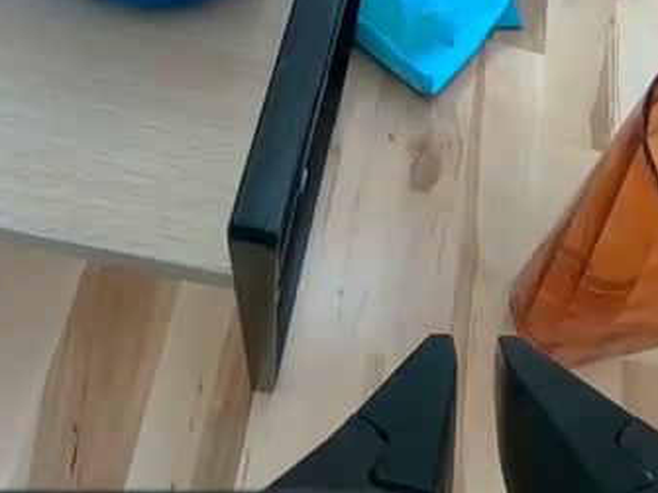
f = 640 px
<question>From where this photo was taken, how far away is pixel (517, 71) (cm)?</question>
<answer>38 centimetres</answer>
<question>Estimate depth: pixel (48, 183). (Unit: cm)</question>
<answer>17 centimetres</answer>
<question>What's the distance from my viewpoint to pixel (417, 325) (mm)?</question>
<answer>316 millimetres</answer>
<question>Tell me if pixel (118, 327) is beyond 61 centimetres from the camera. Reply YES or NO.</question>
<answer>NO</answer>
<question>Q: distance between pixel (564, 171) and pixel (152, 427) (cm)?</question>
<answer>26 centimetres</answer>
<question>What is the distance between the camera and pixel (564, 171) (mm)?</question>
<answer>359 millimetres</answer>
